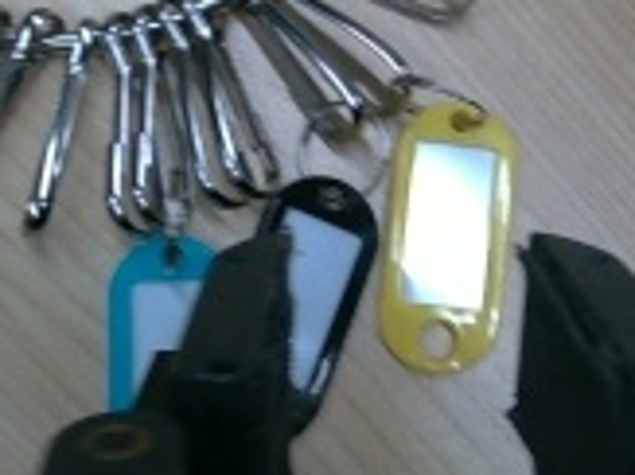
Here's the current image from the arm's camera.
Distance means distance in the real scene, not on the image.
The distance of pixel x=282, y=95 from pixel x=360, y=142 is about 1.6 cm.
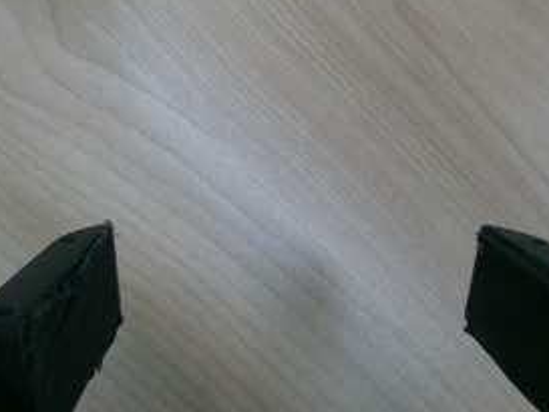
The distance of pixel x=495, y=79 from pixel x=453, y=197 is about 5.3 cm.
